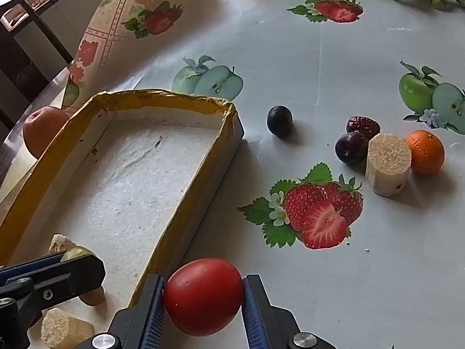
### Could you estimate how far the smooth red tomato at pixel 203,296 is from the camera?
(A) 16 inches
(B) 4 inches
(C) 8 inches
(B)

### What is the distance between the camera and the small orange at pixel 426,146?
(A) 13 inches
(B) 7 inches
(B)

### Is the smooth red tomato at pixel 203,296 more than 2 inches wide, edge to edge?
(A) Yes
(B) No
(B)

